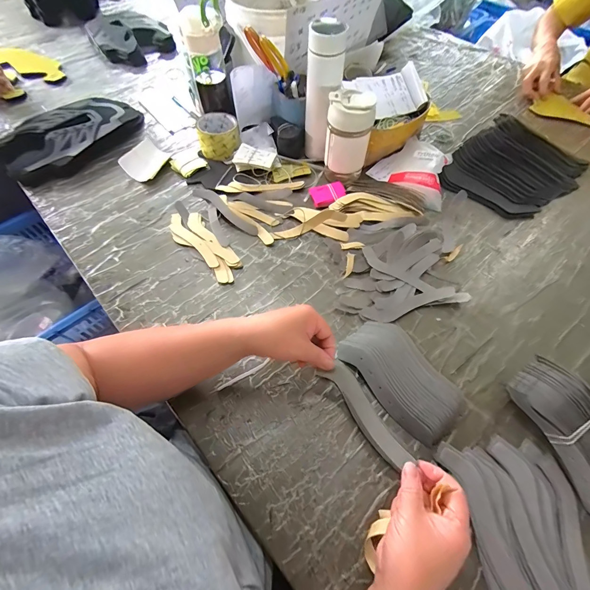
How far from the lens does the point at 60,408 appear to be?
8.74 inches

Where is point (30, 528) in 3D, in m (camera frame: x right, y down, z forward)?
(-0.153, 0.135, 0.172)

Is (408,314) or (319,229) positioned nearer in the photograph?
(408,314)

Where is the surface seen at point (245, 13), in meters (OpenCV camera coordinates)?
(-0.098, -0.554, 0.585)

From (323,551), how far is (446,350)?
0.31m

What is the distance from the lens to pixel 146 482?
0.24 metres

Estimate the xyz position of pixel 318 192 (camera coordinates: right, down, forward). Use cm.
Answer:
(4.6, -20.4, 59.1)

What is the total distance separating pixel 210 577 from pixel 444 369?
0.37 m

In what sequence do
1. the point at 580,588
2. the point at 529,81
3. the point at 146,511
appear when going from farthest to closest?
the point at 529,81
the point at 580,588
the point at 146,511

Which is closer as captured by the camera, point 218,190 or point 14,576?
point 14,576

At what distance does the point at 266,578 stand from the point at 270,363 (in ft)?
0.81

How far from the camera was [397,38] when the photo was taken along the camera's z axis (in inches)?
35.76

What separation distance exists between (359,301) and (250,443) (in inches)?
10.35

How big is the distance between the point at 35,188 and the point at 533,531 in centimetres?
98.7

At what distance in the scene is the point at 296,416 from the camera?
0.40m

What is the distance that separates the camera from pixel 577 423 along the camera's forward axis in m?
0.36

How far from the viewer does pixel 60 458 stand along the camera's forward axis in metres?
0.21

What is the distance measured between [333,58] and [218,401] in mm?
573

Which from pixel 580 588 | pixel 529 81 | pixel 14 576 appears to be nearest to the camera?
pixel 14 576

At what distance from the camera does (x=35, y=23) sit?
1081 mm

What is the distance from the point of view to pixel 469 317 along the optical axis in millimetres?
480

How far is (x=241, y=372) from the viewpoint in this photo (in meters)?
0.43

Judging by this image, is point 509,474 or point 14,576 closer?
point 14,576
